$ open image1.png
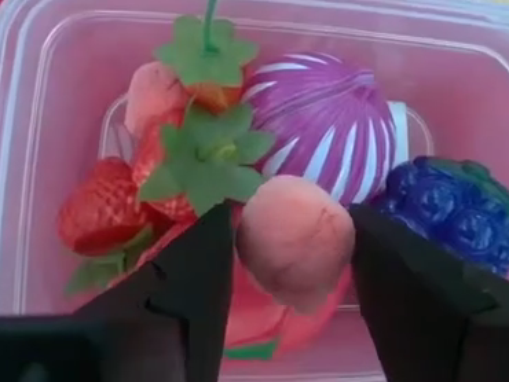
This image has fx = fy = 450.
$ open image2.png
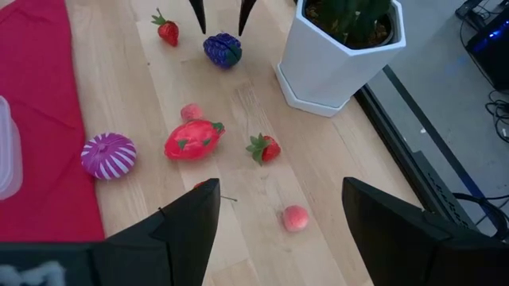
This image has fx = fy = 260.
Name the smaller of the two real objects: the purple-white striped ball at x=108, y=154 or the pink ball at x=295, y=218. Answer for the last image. the pink ball
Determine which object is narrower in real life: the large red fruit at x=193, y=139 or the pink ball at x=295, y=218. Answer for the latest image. the pink ball
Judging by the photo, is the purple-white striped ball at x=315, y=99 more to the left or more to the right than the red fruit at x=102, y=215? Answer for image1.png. right
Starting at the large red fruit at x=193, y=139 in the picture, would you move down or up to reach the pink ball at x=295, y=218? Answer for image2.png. down
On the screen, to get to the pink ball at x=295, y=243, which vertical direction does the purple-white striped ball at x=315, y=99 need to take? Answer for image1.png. down
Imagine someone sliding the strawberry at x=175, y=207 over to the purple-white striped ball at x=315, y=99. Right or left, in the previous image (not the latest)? right
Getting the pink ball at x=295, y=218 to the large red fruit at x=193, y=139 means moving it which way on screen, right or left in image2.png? left
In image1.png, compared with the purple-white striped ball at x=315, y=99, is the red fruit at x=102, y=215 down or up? down
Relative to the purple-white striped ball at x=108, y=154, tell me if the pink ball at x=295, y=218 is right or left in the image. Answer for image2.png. right
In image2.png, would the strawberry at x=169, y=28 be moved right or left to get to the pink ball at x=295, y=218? right
